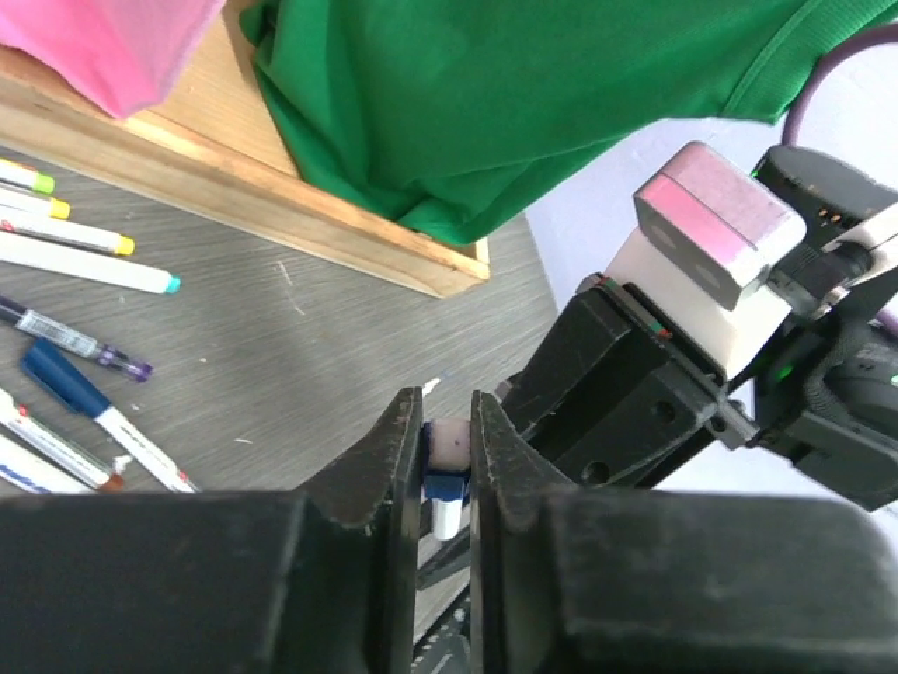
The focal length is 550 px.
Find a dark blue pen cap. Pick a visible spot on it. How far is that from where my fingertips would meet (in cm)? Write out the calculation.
Where the fingertips would meet: pixel (441, 401), depth: about 14.9 cm
Dark blue pen cap: pixel (45, 364), depth: about 23.8 cm
Ahead = object depth - fingertip depth = 23.8 - 14.9 = 8.9 cm
Right of the fingertips: about -17.5 cm
Down from the fingertips: about -0.6 cm
Straight-line distance = sqrt(ahead^2 + right^2 + down^2) = sqrt(8.9^2 + (-17.5)^2 + (-0.6)^2) = 19.6 cm
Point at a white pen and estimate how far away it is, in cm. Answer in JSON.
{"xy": [82, 464], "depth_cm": 24.0}
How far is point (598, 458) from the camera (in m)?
0.190
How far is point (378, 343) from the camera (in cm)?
41.8
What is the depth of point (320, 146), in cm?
39.3
